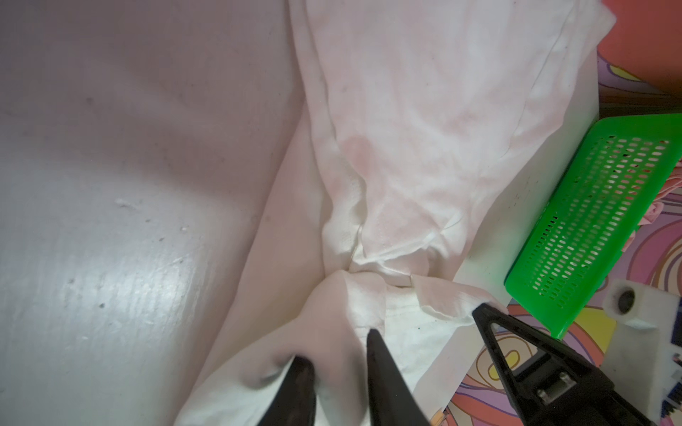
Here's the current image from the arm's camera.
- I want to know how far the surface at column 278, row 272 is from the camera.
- 13.2 centimeters from the camera.
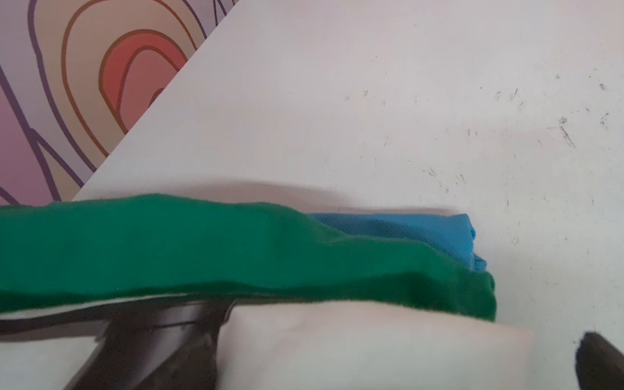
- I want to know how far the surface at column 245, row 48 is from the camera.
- 33.6 centimeters from the camera.
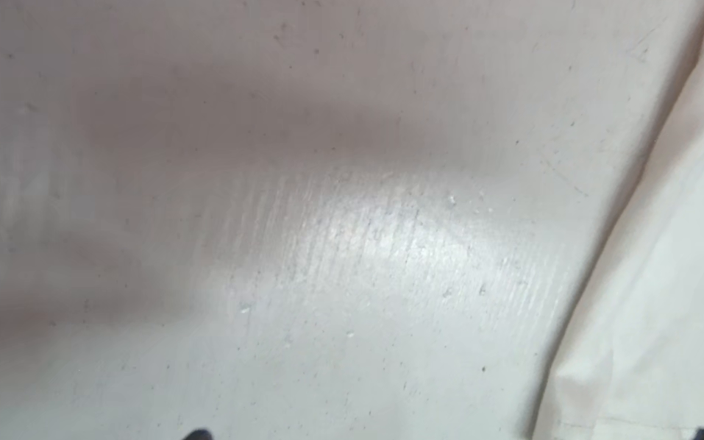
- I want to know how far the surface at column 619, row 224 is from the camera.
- 15.6 centimeters from the camera.
